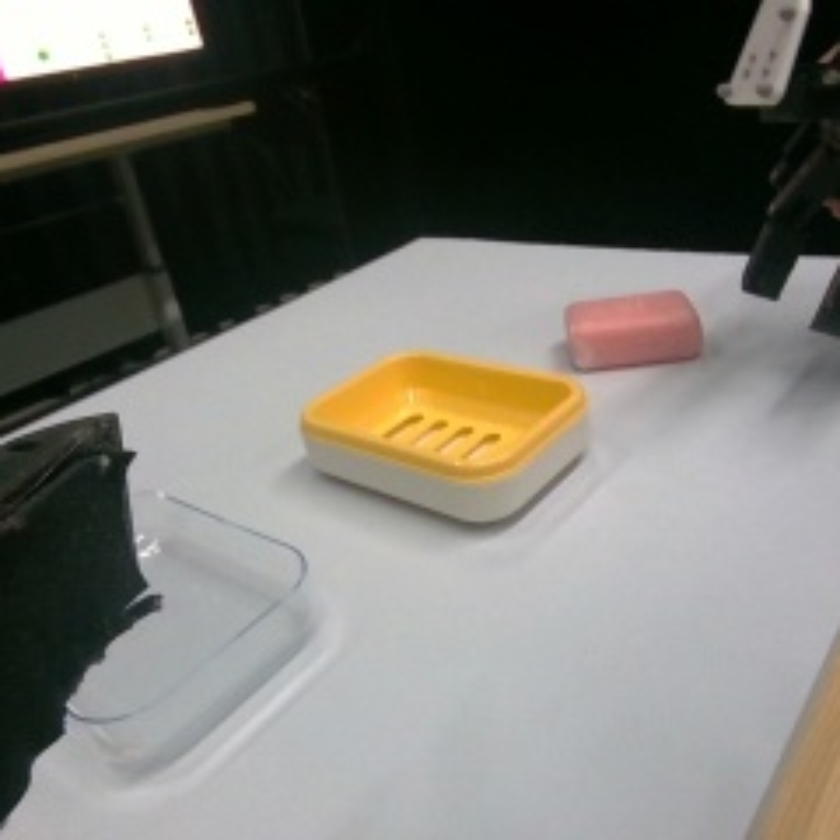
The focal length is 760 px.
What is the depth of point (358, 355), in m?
0.542
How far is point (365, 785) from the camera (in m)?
0.231
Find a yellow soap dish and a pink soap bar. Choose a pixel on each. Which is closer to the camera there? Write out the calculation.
Yellow soap dish: pixel (446, 428), depth ≈ 40.4 cm
Pink soap bar: pixel (631, 327), depth ≈ 44.5 cm
Comparison: 40.4 < 44.5
Closer to the camera: yellow soap dish
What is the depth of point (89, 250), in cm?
192.9
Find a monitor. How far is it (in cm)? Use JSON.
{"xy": [43, 36], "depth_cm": 166.2}
